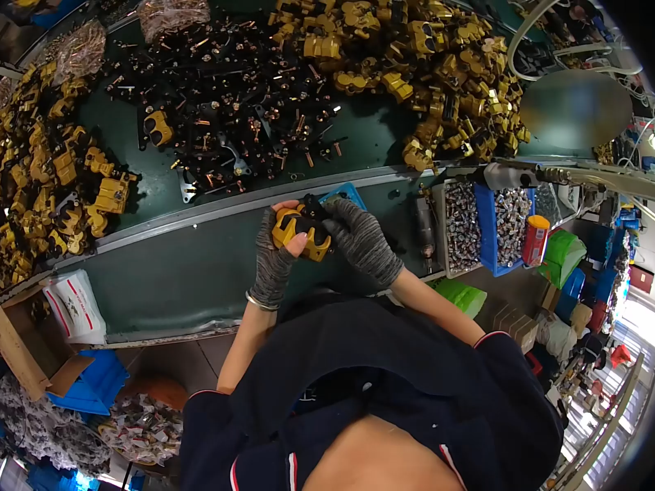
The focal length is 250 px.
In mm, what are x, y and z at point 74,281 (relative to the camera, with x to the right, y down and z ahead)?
(-685, 97, 417)

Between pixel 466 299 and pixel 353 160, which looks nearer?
pixel 353 160

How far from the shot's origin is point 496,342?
0.251 m

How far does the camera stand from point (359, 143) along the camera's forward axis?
542mm

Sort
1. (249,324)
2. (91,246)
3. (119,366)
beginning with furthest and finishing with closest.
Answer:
(119,366) → (91,246) → (249,324)

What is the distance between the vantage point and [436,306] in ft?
1.103

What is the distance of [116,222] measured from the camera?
17.19 inches

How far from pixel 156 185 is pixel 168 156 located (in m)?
0.070

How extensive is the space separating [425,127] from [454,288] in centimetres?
62.2

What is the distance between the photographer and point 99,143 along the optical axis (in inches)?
14.87

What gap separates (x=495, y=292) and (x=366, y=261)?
1.930 m

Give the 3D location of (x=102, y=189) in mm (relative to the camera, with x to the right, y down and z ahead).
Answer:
(-470, -124, 362)

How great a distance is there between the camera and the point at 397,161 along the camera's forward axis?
56.7cm

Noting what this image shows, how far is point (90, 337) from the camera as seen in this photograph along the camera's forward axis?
44.6 centimetres

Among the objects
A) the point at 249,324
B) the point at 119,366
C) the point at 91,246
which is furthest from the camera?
the point at 119,366

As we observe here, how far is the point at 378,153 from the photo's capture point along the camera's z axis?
56.0 centimetres

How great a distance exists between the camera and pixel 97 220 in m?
0.380

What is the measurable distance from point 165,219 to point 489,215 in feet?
2.418

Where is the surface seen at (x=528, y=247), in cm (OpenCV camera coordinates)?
(52.1, 0.4, 49.2)

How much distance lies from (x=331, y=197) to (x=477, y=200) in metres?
0.359

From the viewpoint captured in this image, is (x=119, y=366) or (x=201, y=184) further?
(x=119, y=366)

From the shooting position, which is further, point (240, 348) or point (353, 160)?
point (353, 160)

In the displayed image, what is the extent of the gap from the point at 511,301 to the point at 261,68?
2.176 meters
